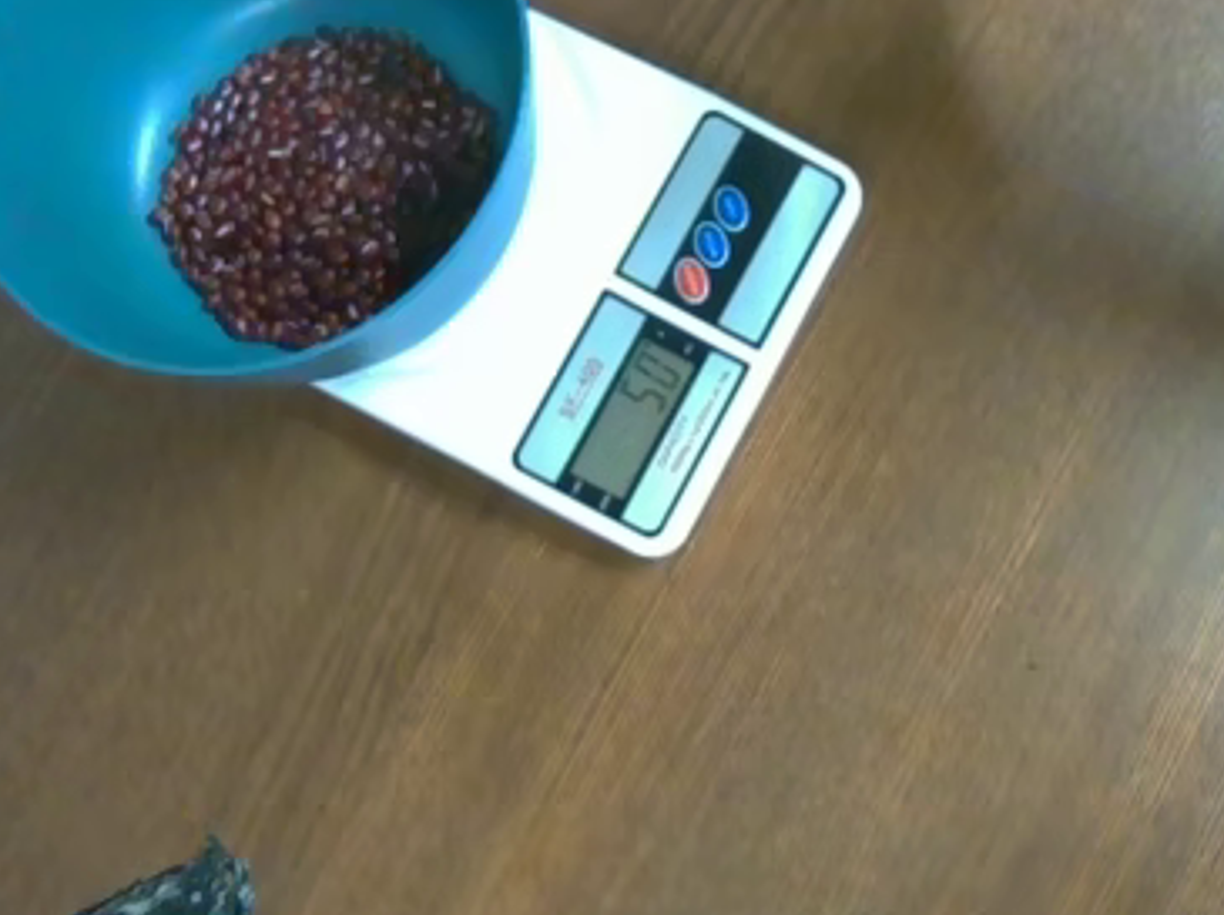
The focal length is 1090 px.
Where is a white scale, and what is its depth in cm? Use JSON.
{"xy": [588, 383], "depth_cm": 36.5}
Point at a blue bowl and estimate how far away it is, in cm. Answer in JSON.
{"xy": [105, 31], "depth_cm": 33.6}
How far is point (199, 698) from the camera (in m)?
0.377
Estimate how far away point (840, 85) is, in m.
0.400
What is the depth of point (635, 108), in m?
0.376
